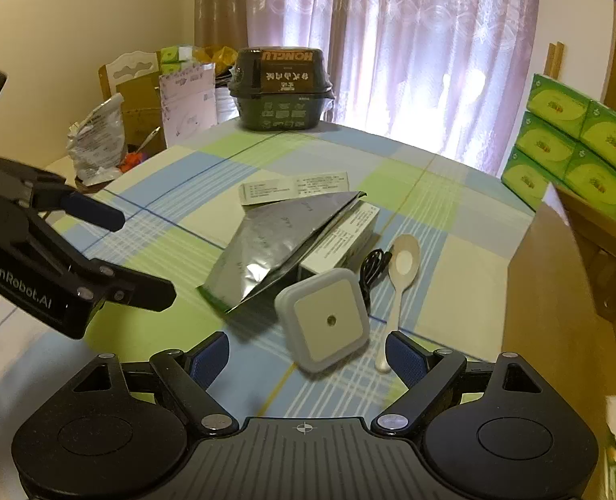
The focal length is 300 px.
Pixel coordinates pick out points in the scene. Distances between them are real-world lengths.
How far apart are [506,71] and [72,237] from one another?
150.0 cm

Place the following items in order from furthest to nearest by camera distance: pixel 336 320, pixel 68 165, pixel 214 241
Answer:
pixel 68 165, pixel 214 241, pixel 336 320

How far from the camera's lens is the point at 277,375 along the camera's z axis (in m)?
0.21

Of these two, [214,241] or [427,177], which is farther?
[427,177]

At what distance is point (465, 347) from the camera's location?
9.21 inches

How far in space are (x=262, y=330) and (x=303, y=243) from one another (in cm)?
8.0

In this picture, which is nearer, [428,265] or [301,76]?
[428,265]

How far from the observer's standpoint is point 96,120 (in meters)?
0.82

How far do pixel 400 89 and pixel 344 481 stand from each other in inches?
58.49

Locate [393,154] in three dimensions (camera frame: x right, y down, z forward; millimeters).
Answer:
(159, -178, 529)

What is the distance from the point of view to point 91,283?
0.10m

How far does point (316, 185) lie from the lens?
329 mm

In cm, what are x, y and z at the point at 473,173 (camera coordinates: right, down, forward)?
(32.5, -15.3, 51.8)

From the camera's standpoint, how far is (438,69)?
107.6 centimetres

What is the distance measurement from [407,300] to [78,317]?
0.26 metres

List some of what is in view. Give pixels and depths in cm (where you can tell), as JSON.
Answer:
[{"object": "dark green lidded tub", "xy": [281, 90], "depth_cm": 50.4}, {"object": "open cardboard box", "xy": [546, 287], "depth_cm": 18.0}, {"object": "black cable", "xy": [373, 266]}, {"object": "pale spoon", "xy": [401, 266], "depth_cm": 29.3}, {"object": "square white night light", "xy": [325, 318], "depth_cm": 20.7}, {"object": "silver foil pouch", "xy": [273, 242], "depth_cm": 24.8}]

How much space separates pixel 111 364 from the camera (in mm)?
69

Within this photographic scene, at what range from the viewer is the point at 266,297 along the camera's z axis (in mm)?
267
